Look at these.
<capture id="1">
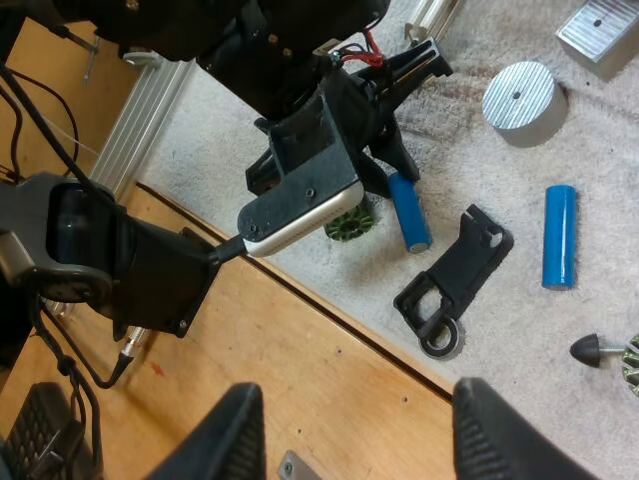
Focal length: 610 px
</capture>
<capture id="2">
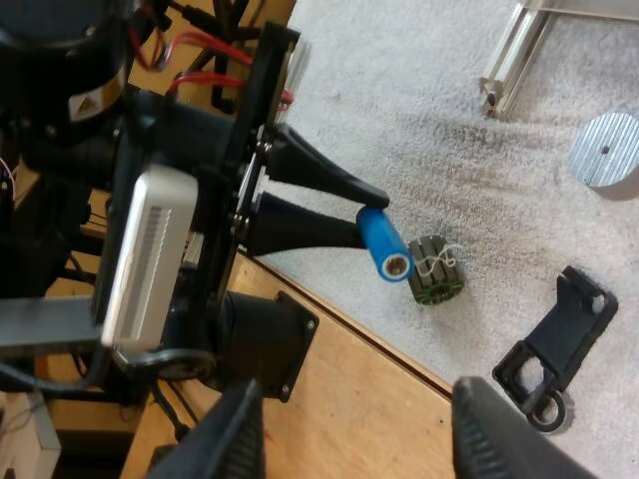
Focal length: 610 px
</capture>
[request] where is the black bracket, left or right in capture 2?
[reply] right
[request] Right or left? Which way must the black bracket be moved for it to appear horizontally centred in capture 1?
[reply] left
